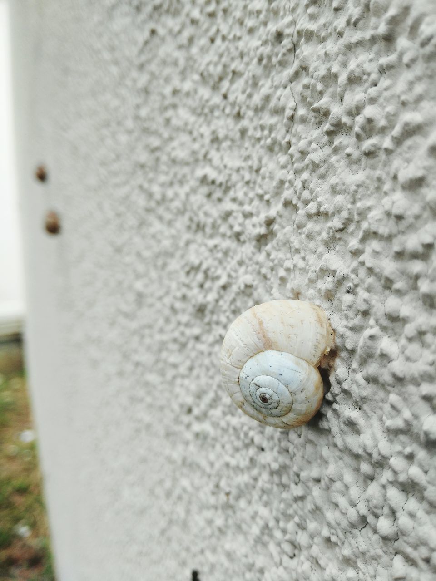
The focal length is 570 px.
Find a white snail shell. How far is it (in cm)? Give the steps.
Pixel: (276, 362)
Endpoints: (267, 425), (286, 300)
Size in the image = sqrt((286 - 267)^2 + (425 - 300)^2) = 126 px
True size: about 1.7 cm
Depth = focal length * true size / size in the image = 570 * 1.7 / 126 = 7.7 cm
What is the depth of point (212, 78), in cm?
9.8
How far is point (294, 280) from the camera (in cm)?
8.5
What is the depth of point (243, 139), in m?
0.094
